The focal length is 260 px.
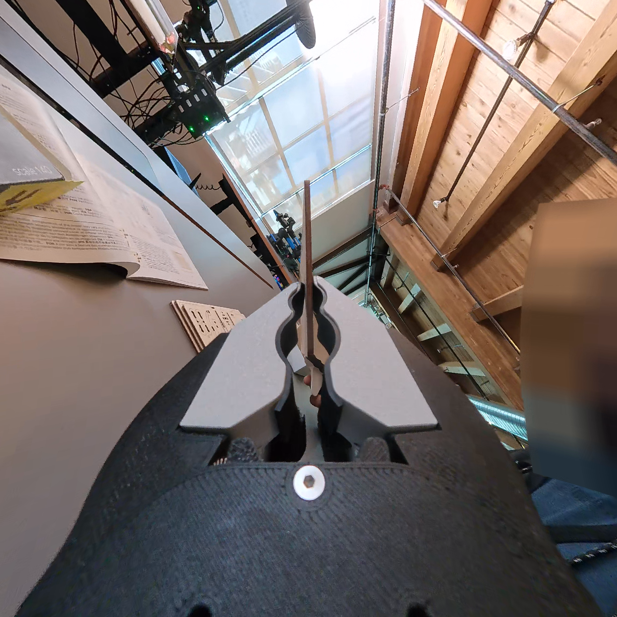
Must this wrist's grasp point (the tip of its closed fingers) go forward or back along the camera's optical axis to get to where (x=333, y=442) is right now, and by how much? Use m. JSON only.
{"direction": "forward", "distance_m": 0.258}

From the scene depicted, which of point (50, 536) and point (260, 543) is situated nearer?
point (260, 543)

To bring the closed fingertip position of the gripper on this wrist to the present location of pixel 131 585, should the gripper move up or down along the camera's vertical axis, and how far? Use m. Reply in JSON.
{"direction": "down", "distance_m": 0.058}

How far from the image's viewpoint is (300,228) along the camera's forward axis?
4747 millimetres

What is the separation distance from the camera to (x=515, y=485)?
53 mm

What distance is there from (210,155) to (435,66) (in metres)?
2.531

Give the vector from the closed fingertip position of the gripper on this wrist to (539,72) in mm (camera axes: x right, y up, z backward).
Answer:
(1952, 1977, -2034)

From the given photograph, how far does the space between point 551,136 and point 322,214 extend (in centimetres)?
319.3

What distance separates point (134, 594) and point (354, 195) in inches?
208.87

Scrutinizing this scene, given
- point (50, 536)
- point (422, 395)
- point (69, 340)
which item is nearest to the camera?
point (422, 395)

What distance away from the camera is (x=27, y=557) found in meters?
0.088

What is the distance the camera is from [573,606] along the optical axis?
0.040m

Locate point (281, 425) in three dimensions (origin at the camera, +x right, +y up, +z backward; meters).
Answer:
(-0.008, -0.035, -0.077)

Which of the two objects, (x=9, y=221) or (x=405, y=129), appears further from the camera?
(x=405, y=129)

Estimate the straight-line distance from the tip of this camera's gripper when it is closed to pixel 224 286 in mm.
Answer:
328

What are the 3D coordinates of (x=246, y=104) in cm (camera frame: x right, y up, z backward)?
(-61.3, 203.0, -257.7)

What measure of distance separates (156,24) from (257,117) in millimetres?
2111

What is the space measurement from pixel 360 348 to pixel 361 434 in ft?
0.090

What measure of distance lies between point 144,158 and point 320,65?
10.345 feet

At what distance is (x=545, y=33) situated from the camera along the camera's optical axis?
2.015 m

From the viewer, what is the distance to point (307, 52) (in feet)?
8.154

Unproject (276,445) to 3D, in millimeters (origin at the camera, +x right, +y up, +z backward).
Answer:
(-35, -150, -284)

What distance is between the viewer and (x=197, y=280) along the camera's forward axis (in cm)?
35.1

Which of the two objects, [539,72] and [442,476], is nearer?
[442,476]

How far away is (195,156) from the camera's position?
2724 mm

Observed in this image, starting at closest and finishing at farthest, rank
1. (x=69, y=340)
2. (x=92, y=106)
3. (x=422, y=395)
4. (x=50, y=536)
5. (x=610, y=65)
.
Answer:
(x=422, y=395)
(x=50, y=536)
(x=69, y=340)
(x=92, y=106)
(x=610, y=65)

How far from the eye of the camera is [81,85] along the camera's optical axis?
1.212 ft
